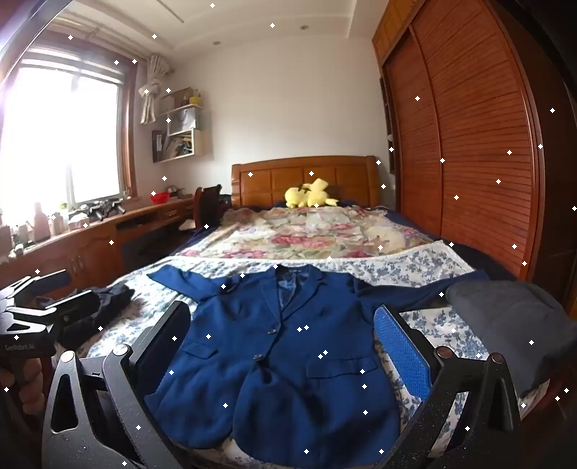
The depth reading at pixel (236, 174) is 2.17 m.
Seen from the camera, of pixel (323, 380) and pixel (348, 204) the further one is pixel (348, 204).
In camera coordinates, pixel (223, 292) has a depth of 0.66 m.
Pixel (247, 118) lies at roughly 2.06 m from the camera.
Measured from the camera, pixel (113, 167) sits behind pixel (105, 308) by 1.08 m.
